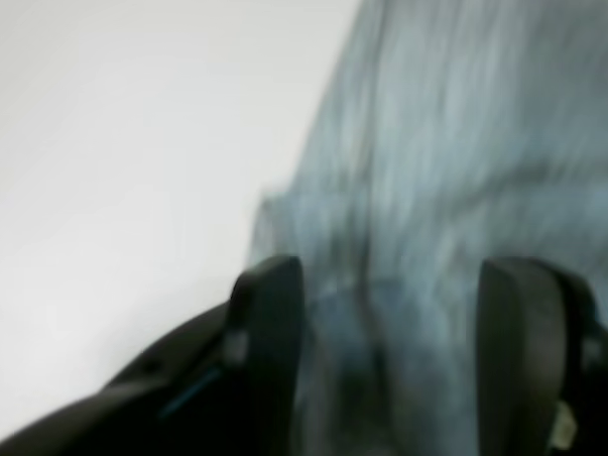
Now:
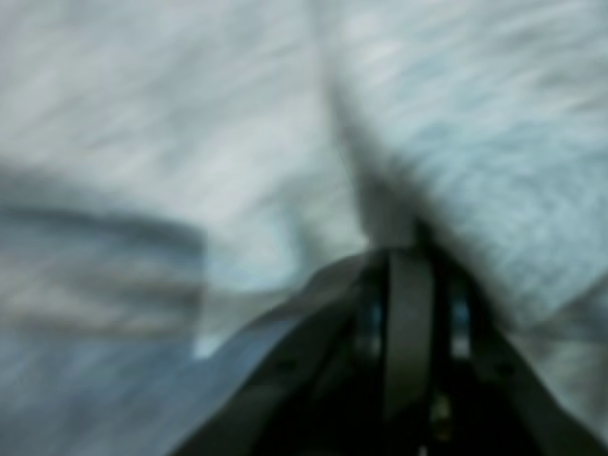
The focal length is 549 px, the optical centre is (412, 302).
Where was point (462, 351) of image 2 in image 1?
on the gripper
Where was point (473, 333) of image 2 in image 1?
on the gripper
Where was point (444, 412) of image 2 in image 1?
on the gripper
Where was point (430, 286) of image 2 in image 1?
on the gripper
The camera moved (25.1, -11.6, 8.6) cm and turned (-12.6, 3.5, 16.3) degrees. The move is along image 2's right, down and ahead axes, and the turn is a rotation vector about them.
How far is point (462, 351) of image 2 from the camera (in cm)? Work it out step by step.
In image 1: it moves with the camera, so can't triangulate
Depth by eye ≈ 9.2 cm
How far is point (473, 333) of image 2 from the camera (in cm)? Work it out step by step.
In image 1: it moves with the camera, so can't triangulate
Depth by eye ≈ 9.7 cm
